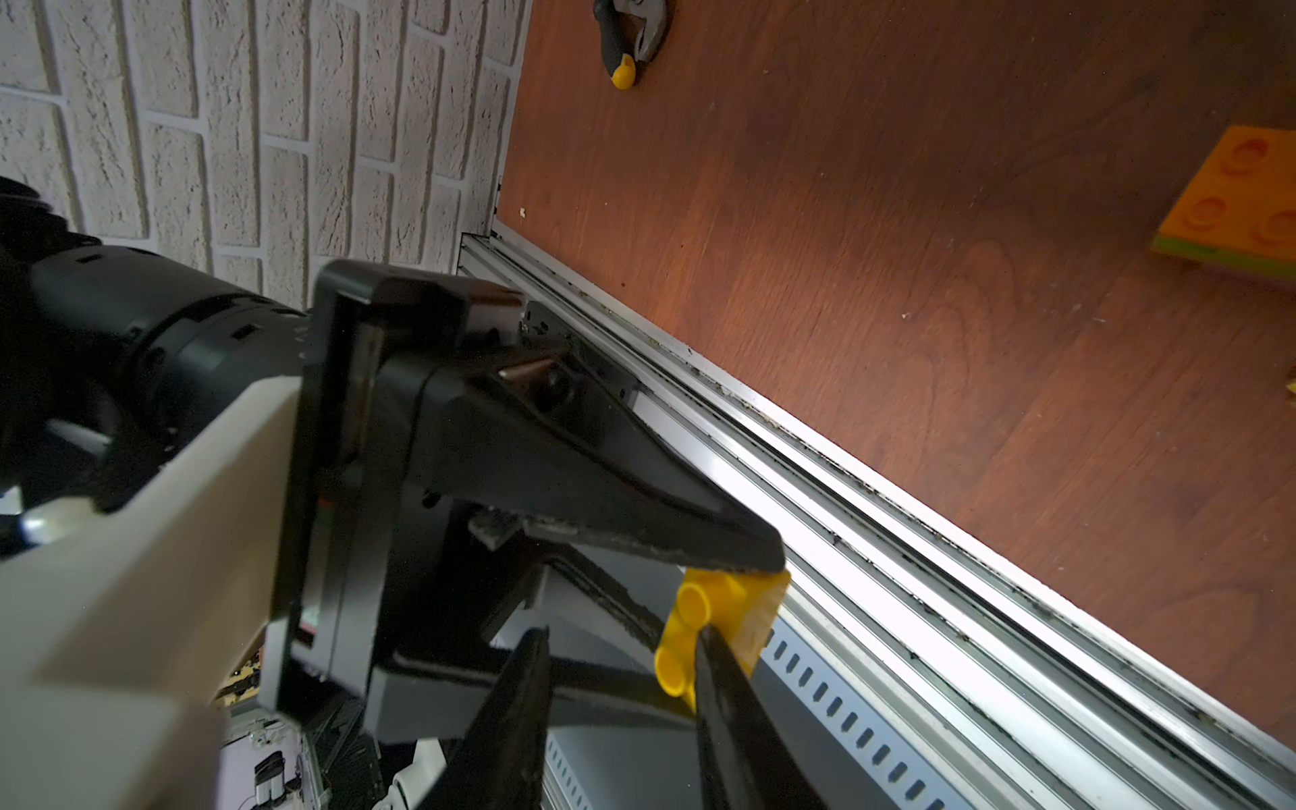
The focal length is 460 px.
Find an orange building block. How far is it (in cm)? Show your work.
Location: (726, 600)
Endpoints: (670, 612), (762, 649)
Size in the image = sqrt((762 - 670)^2 + (649 - 612)^2) = 99 px
Actual size ≈ 2.3 cm
Depth = focal length * actual size / size in the image = 460 * 2.3 / 99 = 10.7 cm
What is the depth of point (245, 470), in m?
0.086
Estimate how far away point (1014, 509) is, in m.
0.238
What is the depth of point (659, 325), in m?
0.405
